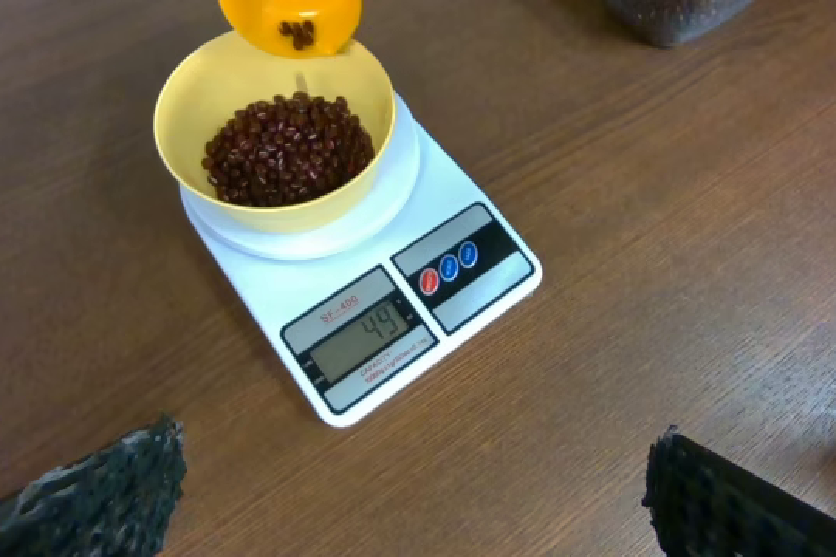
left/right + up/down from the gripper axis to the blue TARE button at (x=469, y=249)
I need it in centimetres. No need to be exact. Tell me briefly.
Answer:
The gripper should go 3cm right and 4cm down.
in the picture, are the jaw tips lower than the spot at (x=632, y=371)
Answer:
Yes.
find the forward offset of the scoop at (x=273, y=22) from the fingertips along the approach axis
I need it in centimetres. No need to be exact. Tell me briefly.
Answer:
Still 19cm.
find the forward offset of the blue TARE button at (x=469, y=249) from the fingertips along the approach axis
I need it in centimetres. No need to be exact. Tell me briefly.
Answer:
Still 20cm.
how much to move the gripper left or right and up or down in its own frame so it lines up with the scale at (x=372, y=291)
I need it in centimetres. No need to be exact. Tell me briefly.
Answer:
Move 3cm left and 6cm down.
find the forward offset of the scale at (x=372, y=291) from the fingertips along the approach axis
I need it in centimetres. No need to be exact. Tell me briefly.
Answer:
Still 18cm.
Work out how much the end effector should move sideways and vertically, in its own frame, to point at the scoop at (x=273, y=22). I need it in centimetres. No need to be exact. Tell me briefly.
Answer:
It's 7cm left and 8cm up.
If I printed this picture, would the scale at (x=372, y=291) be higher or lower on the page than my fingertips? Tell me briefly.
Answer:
The scale at (x=372, y=291) is higher in the picture.
